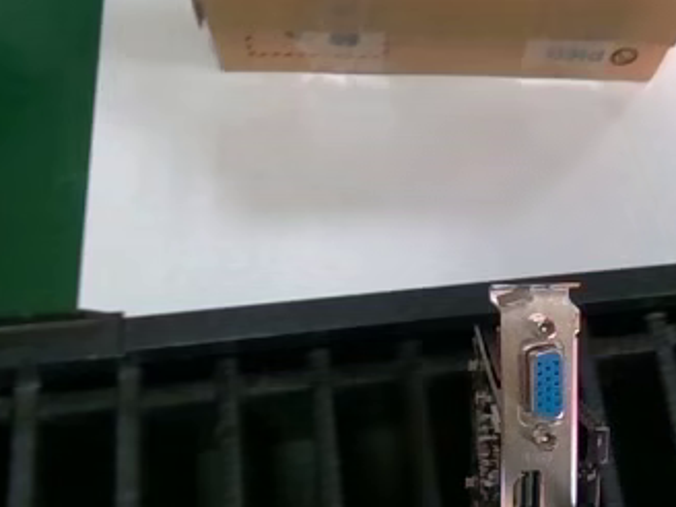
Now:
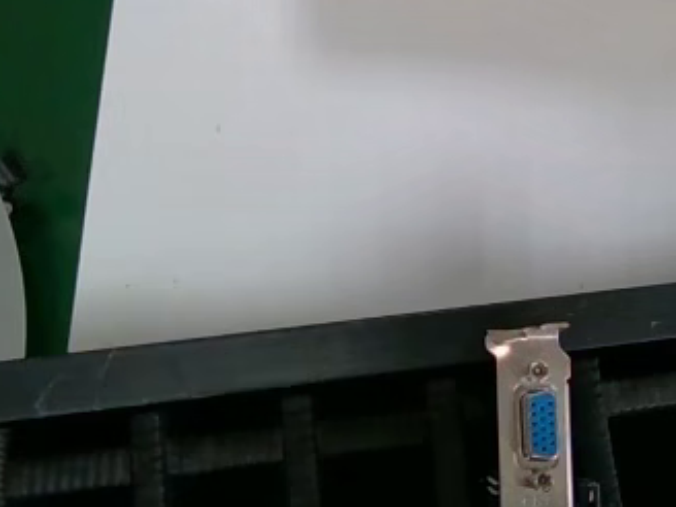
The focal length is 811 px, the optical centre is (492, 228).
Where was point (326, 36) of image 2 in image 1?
[249, 203]
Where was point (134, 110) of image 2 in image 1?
[109, 271]
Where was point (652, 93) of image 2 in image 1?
[493, 218]
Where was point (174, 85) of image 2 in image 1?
[137, 250]
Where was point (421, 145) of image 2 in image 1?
[325, 274]
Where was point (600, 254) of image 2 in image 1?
hidden
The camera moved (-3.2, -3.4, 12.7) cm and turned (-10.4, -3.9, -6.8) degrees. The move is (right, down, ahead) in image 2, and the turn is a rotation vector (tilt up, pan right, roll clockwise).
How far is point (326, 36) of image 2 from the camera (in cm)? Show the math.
Match in image 1: (249, 203)
Lens distortion: small
With the camera's turn undone = (249, 203) rotated by (10.4, 3.9, 6.8) degrees = (316, 29)
Disparity in x = 316 - 326 = -10 px
Pixels from centre = 316 - 492 = -176 px
Depth = (focal length * move right - pixels from centre * move ahead) / disparity = (811 * (-3.2) - (-176) * 12.7) / (-10) = (-2595.2 - (-2235.2)) / (-10) = -360 / (-10) = 36.0 cm
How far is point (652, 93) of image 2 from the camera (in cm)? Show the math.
Match in image 1: (493, 218)
Lens distortion: small
With the camera's turn undone = (493, 218) rotated by (10.4, 3.9, 6.8) degrees = (559, 72)
Disparity in x = 559 - 652 = -93 px
Pixels from centre = 559 - 492 = 67 px
Depth = (focal length * move right - pixels from centre * move ahead) / disparity = (811 * (-3.2) - 67 * 12.7) / (-93) = (-2595.2 - 850.9) / (-93) = -3446.1 / (-93) = 37.1 cm
